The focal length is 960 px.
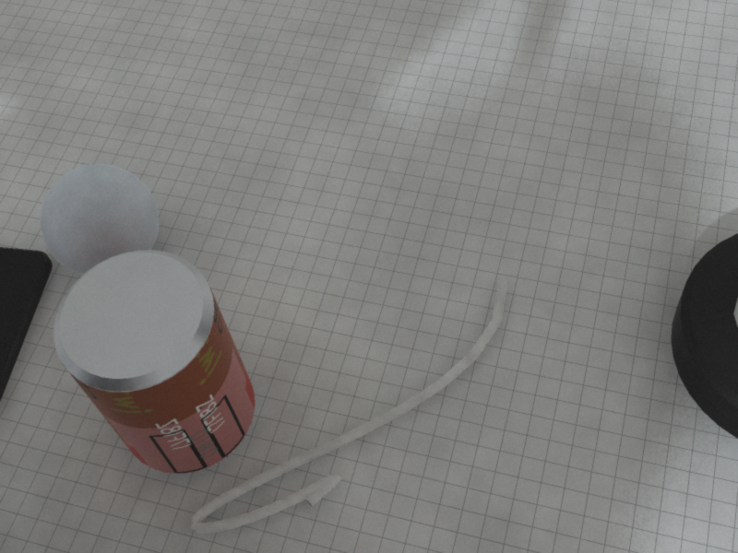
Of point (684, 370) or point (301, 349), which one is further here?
point (301, 349)

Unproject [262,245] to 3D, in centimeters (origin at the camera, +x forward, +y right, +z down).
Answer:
(58.3, -6.5, -1.9)

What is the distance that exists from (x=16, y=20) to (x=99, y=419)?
34.1 centimetres

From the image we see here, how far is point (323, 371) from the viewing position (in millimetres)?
534

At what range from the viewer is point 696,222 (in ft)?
1.856

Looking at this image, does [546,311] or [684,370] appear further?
[546,311]

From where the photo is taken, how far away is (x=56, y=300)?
57.4 cm

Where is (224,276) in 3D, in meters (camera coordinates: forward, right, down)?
(0.573, -0.086, 0.000)

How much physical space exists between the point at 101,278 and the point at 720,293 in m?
0.312

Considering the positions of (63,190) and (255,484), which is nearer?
(255,484)

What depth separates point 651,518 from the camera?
1.561 feet

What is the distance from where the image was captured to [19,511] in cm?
50.5

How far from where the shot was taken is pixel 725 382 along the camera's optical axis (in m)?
0.473

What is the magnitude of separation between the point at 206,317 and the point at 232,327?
0.123 metres

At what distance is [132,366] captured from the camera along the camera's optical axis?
420 mm

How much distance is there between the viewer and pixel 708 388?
481mm

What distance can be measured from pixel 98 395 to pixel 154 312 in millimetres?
44

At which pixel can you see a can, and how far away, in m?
(157, 359), 0.421 m
